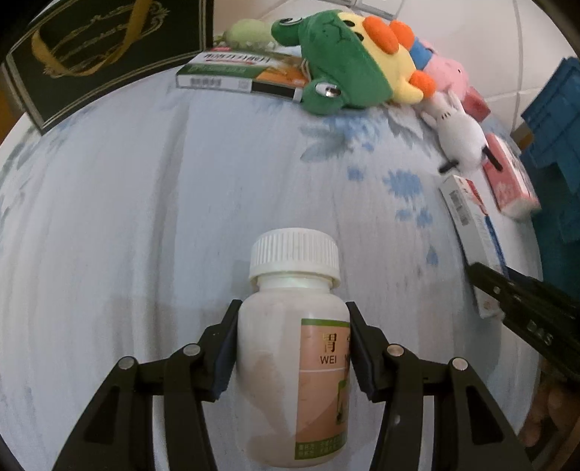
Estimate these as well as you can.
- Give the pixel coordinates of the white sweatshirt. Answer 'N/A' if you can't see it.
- N/A
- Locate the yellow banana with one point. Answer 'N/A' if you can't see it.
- N/A
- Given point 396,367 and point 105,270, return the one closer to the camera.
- point 396,367
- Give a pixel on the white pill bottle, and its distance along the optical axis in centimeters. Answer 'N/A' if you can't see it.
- 292,369, 7.2 cm
